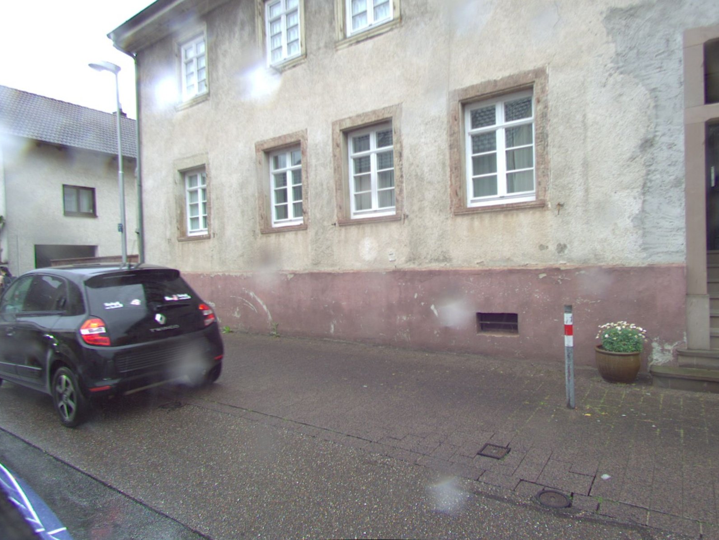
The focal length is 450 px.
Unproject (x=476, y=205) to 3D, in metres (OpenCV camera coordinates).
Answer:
(1.61, -0.85, 6.10)

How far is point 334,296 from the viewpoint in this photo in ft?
25.0

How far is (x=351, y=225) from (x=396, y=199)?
2.97 feet

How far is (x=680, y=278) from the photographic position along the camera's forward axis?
4722 millimetres

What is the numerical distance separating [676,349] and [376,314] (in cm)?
396

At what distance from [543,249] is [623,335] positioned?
4.66 ft

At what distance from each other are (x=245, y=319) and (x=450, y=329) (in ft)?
9.51

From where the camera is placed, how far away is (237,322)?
5014mm

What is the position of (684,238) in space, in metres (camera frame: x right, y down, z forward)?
(3.52, -0.33, 4.73)

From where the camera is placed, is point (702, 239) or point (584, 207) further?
point (584, 207)

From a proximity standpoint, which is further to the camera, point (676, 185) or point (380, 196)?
point (380, 196)

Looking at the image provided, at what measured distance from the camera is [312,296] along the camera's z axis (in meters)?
7.89

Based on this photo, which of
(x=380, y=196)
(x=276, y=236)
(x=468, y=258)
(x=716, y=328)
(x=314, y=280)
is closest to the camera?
(x=716, y=328)

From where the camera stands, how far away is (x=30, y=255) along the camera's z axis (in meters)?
18.6

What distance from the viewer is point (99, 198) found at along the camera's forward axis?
68.6ft

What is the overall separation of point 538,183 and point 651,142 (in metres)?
1.33

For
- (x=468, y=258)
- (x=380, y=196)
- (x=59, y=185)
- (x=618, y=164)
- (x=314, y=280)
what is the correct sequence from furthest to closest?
(x=59, y=185), (x=314, y=280), (x=380, y=196), (x=468, y=258), (x=618, y=164)

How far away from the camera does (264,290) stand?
8.69 metres

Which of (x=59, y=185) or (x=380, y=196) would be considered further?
(x=59, y=185)

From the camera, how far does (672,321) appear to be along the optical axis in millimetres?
4735

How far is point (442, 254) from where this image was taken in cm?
643

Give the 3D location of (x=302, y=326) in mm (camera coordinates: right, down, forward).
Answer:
(-1025, 1000, 8161)

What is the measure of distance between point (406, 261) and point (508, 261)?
1548mm
